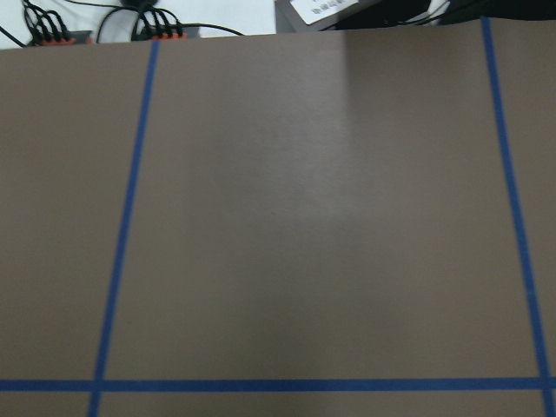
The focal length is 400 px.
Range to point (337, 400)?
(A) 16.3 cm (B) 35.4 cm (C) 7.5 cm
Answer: B
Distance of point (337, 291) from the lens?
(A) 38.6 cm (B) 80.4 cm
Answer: A
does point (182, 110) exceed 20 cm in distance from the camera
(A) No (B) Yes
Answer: B
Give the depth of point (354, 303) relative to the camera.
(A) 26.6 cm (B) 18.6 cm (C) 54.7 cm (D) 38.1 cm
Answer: D
